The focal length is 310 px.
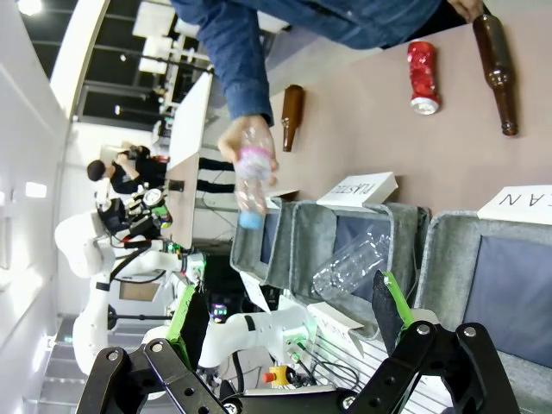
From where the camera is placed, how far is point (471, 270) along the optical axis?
396 mm

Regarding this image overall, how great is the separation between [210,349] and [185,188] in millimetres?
1353

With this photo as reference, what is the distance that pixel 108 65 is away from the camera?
14.652ft

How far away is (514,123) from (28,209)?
413.3 cm

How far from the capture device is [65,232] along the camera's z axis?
74.7 centimetres

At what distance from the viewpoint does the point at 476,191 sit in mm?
413

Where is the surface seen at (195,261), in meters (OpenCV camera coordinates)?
(-0.509, 0.307, 1.919)

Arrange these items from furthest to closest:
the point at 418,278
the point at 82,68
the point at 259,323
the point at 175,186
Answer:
the point at 82,68
the point at 175,186
the point at 259,323
the point at 418,278

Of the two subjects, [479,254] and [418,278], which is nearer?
[479,254]

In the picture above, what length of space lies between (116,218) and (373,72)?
728 millimetres

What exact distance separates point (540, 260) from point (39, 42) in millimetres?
6194

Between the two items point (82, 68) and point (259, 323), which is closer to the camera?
point (259, 323)

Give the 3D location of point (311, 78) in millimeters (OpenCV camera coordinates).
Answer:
(297, -1125, 2468)

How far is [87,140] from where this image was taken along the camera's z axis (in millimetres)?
4437

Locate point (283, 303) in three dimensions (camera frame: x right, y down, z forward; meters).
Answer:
(0.024, 0.319, 1.083)

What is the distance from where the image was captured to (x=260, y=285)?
773mm

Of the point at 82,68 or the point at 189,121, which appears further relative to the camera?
the point at 82,68

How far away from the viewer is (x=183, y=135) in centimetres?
219.8

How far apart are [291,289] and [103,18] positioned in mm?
5997

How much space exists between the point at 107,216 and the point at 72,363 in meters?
3.851

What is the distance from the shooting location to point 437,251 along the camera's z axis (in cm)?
39.5

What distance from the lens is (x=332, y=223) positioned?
0.688 m

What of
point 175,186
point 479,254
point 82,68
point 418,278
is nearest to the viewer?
point 479,254
